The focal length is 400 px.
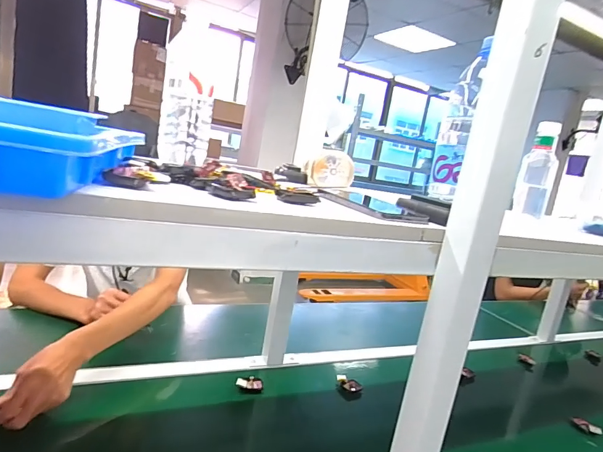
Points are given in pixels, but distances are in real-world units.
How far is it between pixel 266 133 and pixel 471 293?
2300mm

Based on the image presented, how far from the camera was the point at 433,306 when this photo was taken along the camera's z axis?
1.488ft

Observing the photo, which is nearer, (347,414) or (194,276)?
(347,414)

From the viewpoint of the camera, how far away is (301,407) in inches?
34.01

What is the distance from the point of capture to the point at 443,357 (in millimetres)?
442

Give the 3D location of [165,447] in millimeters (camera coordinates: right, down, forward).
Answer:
(-362, 592, 1063)

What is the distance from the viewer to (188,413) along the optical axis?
107.9cm

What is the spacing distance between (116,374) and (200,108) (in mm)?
520

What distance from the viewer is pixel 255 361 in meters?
0.854

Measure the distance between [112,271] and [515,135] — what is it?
962 mm

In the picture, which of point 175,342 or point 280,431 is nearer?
point 280,431

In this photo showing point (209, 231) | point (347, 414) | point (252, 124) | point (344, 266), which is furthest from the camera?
point (252, 124)

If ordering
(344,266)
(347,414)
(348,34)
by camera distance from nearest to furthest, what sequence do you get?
(344,266)
(347,414)
(348,34)

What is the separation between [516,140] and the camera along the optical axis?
1.295 ft

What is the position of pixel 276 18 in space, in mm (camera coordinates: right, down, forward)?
(-157, -1307, 2506)

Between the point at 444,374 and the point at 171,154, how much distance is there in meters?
0.445

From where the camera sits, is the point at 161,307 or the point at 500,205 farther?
the point at 161,307

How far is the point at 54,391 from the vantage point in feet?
1.991

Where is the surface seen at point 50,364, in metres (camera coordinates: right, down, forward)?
(-0.390, 0.217, 0.621)

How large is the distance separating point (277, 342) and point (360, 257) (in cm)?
49.5

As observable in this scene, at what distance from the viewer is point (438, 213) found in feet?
1.554

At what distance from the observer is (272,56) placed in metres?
2.543

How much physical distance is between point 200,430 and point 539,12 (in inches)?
45.49
